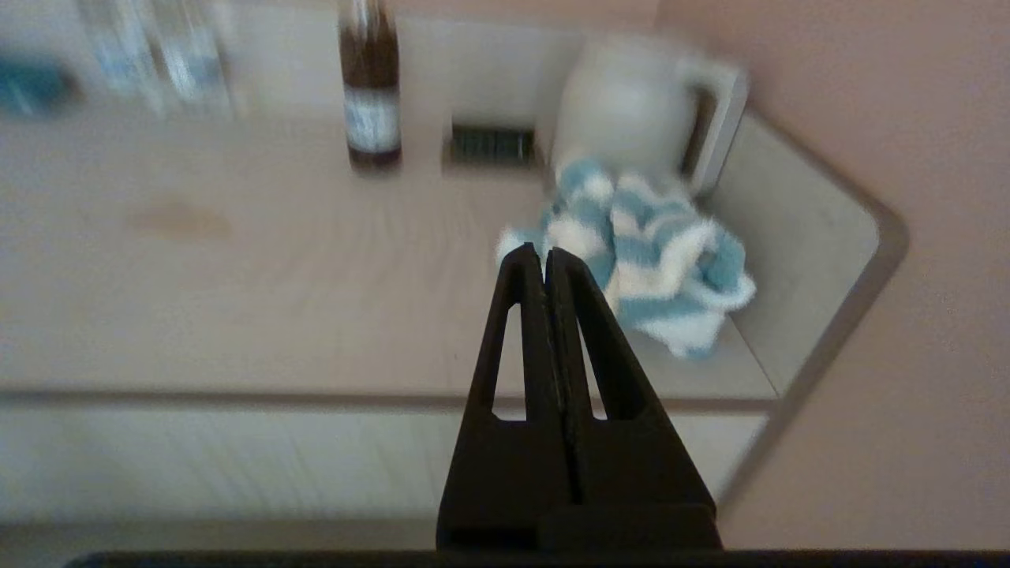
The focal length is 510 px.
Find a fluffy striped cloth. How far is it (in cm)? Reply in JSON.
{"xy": [660, 255], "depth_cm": 36.2}
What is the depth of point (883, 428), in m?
0.320
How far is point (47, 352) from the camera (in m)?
0.356
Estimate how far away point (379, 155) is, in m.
0.589
